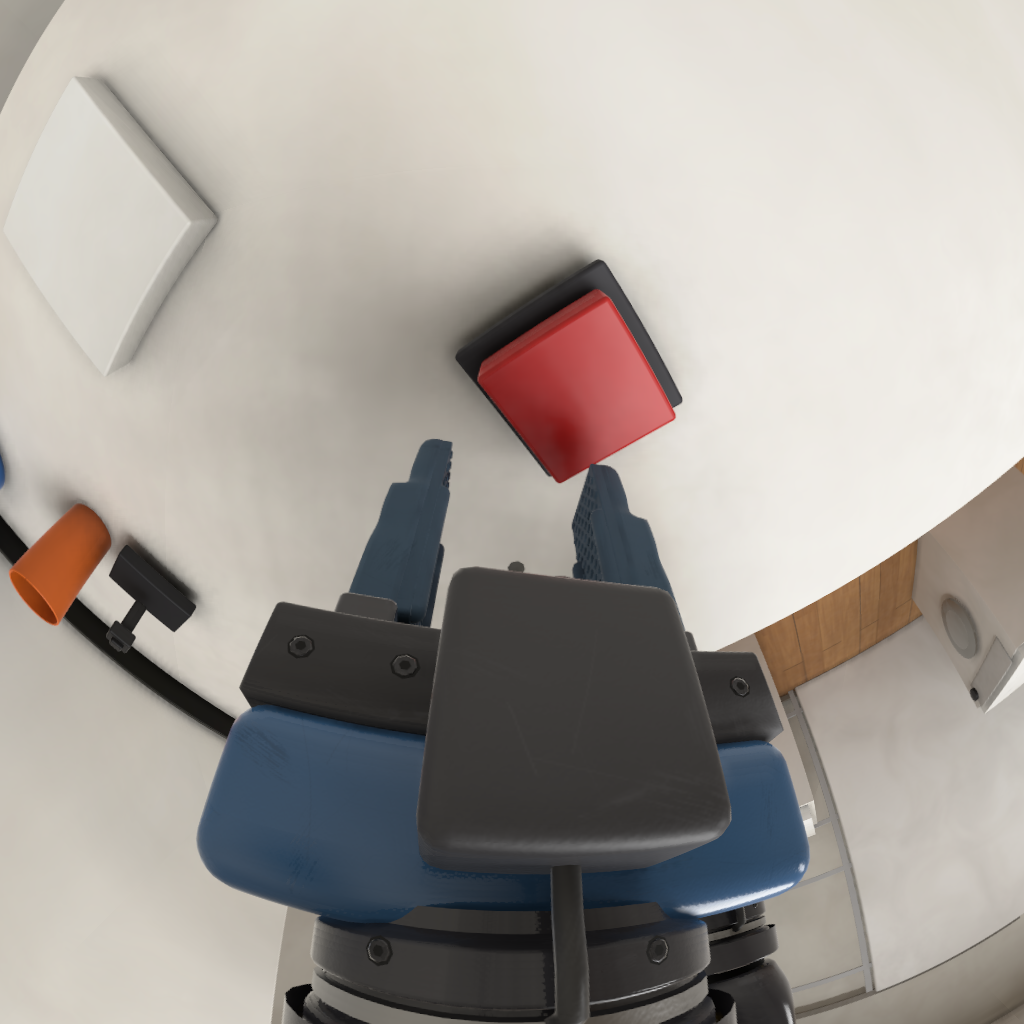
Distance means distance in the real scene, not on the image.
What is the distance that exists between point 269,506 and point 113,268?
17.1cm

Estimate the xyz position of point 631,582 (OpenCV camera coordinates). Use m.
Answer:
(0.030, 0.017, 0.106)

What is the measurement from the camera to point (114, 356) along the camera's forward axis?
0.519ft

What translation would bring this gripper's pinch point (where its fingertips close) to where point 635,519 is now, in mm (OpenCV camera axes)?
(35, 12, -31)

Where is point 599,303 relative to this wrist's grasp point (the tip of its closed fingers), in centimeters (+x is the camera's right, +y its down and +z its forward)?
(2.8, -6.1, -2.2)

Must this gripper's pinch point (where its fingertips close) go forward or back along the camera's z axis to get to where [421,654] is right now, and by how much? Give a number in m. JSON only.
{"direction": "back", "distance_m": 0.090}

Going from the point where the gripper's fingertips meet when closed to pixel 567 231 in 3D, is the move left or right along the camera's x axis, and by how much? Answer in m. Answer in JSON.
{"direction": "right", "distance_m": 0.022}

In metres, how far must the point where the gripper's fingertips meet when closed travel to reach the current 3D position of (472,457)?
0.073

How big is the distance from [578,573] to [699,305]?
0.444ft

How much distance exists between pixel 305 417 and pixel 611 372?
6.13 inches

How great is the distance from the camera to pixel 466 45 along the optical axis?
106 mm

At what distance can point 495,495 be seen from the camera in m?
0.239

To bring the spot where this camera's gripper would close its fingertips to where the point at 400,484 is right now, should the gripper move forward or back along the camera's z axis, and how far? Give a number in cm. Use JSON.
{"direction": "back", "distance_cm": 3.7}

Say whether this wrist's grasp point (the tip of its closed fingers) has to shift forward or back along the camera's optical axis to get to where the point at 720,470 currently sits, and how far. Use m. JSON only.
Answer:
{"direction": "forward", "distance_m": 0.068}

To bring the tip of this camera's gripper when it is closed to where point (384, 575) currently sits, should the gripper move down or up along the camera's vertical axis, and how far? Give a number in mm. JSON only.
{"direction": "down", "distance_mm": 24}

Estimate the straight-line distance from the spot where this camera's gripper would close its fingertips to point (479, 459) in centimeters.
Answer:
7.2

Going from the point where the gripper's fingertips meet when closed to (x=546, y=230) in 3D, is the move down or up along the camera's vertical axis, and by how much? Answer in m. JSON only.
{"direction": "up", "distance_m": 0.108}

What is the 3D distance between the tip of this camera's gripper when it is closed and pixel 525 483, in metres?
0.076

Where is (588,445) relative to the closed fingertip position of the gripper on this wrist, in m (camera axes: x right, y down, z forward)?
(0.028, -0.016, 0.010)

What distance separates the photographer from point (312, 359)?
192mm
